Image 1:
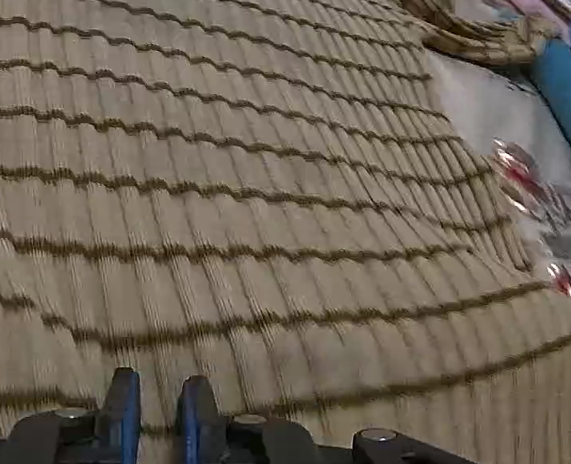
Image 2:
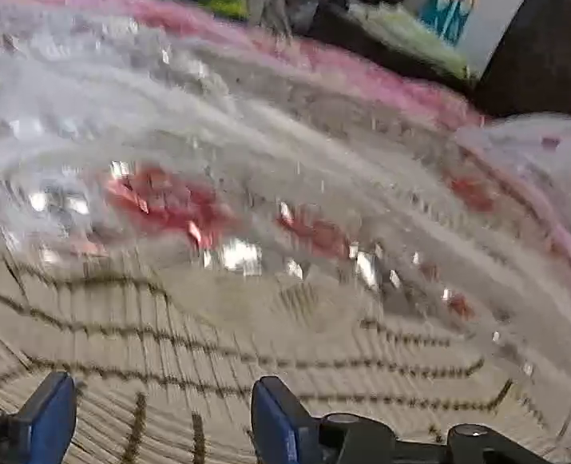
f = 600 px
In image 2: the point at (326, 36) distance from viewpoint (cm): 183.2
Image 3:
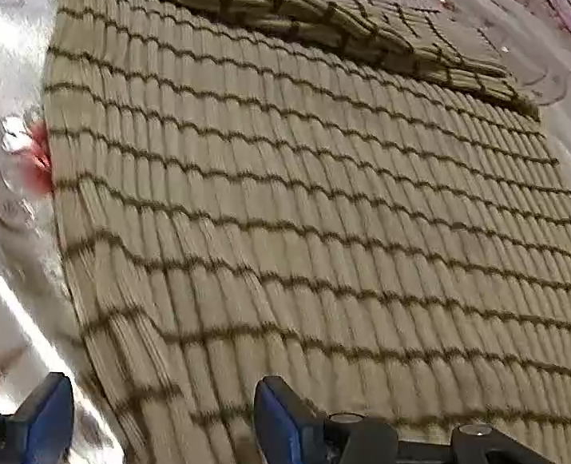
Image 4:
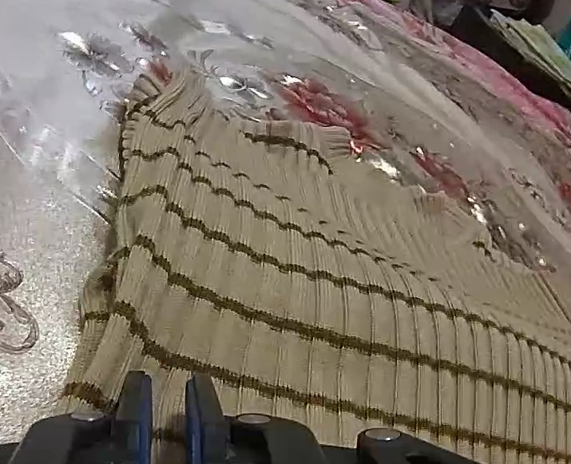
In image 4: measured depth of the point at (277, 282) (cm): 21.9
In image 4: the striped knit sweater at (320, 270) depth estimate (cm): 23.2
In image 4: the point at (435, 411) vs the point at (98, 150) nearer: point at (435, 411)
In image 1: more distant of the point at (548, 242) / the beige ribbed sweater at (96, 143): point at (548, 242)
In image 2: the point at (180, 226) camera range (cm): 39.2
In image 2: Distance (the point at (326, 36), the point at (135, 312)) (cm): 170.2
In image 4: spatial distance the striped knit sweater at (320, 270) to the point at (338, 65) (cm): 40.8
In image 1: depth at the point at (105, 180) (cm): 19.3
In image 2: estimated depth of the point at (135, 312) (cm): 27.7
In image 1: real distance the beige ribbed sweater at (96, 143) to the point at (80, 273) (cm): 5.5
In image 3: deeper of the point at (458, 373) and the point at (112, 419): point at (458, 373)
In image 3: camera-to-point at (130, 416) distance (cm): 15.7
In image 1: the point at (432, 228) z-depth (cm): 26.9
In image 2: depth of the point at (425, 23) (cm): 193.3
